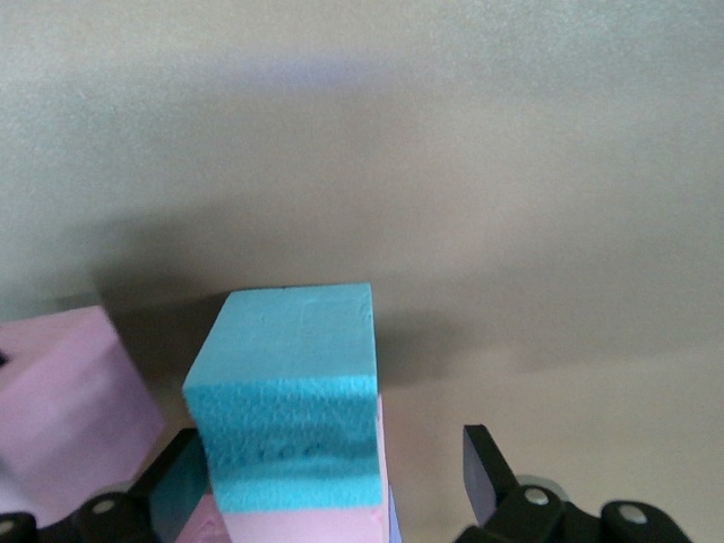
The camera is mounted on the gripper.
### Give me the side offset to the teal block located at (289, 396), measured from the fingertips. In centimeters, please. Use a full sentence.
To be in line with the teal block located at (289, 396), the fingertips should slide 1.3 cm to the left.

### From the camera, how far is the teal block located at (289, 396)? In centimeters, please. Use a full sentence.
The distance from the camera to the teal block located at (289, 396) is 13.4 cm.

